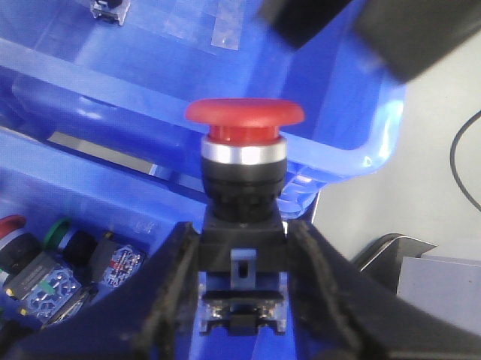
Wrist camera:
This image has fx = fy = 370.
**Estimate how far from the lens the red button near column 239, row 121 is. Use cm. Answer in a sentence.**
The estimated depth of the red button near column 239, row 121 from the camera is 10.7 cm.

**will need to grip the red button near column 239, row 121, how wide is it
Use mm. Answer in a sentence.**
The physical width of the red button near column 239, row 121 comes out to 15 mm.

